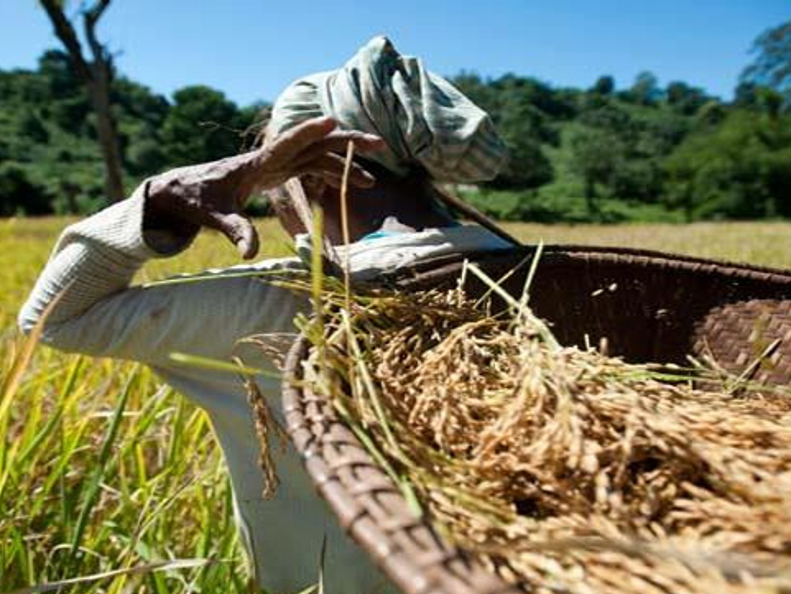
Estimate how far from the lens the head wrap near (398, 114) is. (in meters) I'd estimate 0.827 meters.
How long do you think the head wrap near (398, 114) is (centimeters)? It's 26.0 centimeters long.
